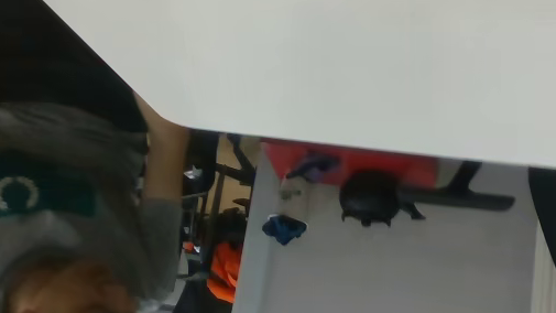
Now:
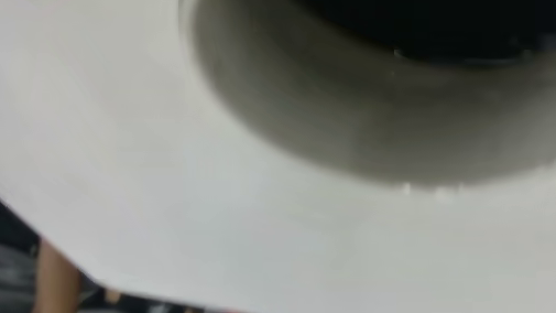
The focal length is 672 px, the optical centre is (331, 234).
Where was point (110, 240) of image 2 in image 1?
[174, 65]
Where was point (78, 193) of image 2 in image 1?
[141, 7]
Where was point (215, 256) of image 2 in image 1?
[280, 72]
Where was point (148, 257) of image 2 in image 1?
[212, 82]
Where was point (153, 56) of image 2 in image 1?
out of view
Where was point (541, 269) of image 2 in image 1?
out of view
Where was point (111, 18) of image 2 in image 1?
out of view
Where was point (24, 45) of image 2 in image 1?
out of view
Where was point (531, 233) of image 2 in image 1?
out of view
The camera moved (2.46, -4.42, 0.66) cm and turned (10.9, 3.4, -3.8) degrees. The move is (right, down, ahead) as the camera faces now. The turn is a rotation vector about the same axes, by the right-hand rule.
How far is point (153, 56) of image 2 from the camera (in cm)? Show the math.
In image 1: out of view, so can't triangulate
Depth by eye ≈ 29.2 cm
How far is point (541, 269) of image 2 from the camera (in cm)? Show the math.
In image 1: out of view, so can't triangulate
Depth by eye ≈ 42.1 cm
